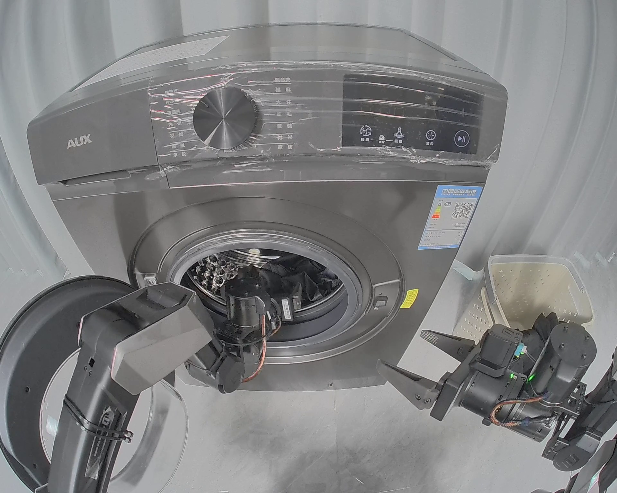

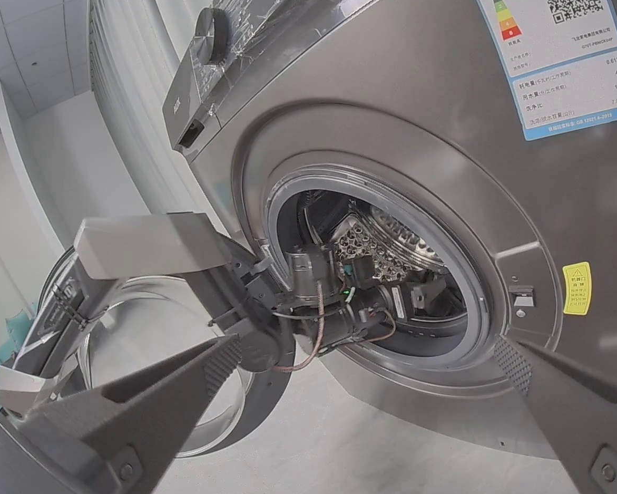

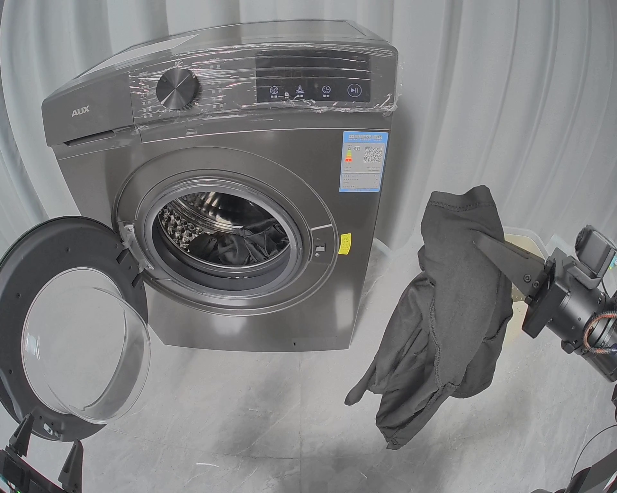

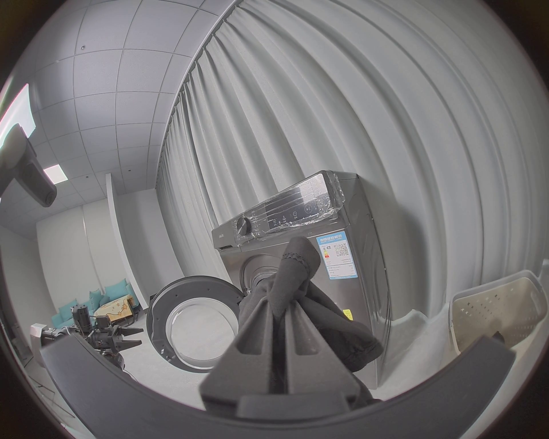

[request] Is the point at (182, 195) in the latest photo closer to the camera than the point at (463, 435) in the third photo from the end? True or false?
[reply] false
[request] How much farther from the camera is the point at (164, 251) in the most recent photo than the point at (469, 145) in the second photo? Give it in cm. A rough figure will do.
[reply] 323 centimeters
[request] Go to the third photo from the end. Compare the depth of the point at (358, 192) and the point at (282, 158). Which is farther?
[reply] the point at (282, 158)
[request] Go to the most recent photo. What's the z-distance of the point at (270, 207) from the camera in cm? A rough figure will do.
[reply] 39 centimeters
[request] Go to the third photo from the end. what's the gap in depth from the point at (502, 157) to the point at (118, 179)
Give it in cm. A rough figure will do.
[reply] 321 centimeters
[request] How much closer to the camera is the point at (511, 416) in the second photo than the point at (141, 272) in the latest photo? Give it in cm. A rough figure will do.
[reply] 252 centimeters
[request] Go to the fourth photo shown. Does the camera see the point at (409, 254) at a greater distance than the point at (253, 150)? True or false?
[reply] false
